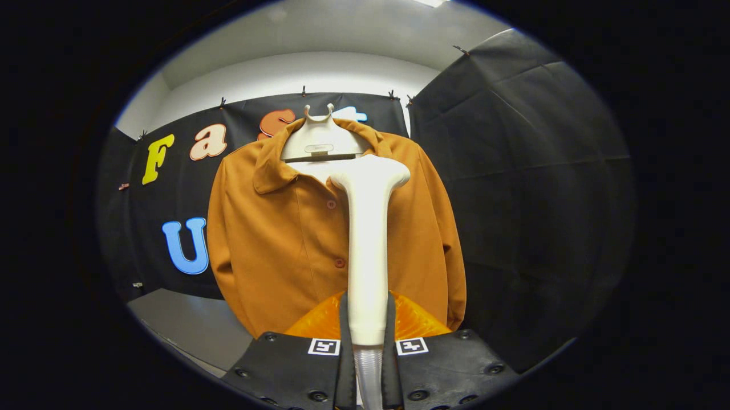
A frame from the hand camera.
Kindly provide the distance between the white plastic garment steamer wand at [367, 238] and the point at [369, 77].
~150.5cm
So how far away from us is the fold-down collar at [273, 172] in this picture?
~24.5cm
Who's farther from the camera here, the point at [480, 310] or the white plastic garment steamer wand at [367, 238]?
the point at [480, 310]
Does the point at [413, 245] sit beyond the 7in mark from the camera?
yes
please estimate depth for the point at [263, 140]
~28.5cm
